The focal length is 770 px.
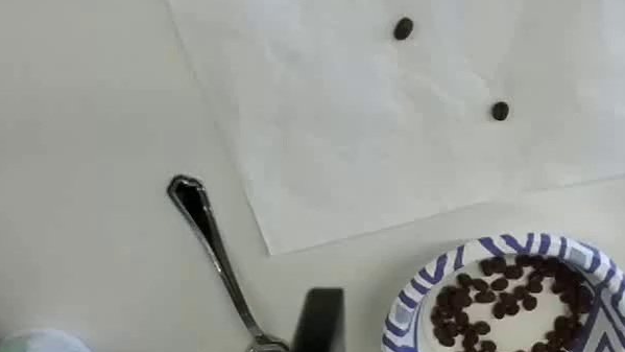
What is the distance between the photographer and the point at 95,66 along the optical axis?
399 millimetres

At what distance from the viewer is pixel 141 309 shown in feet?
1.526

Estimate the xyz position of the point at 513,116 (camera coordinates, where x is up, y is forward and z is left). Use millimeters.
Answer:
(31, 395, -105)

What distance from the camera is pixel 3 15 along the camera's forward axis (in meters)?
0.391

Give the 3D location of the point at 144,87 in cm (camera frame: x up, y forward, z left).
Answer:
(4.4, 40.2, 8.3)

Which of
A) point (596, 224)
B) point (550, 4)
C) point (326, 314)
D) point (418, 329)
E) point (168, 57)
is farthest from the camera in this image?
point (418, 329)

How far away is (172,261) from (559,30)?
24.7 cm

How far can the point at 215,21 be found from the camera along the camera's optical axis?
0.384 meters

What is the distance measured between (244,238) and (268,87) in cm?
9.2

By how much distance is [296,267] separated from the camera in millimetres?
446

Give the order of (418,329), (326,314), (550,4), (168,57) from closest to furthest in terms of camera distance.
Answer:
(326,314) → (550,4) → (168,57) → (418,329)

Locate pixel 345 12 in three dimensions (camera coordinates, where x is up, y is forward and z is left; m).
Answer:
(0.079, 0.378, -0.017)

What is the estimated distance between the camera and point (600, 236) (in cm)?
42.5

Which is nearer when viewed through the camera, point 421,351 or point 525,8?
point 525,8

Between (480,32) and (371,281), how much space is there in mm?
158

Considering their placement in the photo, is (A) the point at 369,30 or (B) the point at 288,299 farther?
(B) the point at 288,299

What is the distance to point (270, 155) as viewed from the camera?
1.359 feet

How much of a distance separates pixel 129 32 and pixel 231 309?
6.67 inches

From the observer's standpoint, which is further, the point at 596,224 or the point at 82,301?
the point at 82,301

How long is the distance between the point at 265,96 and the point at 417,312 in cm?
15.6

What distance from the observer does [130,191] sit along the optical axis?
43.0 centimetres

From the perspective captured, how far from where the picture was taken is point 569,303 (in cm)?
44.5

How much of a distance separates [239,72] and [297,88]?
0.097 feet
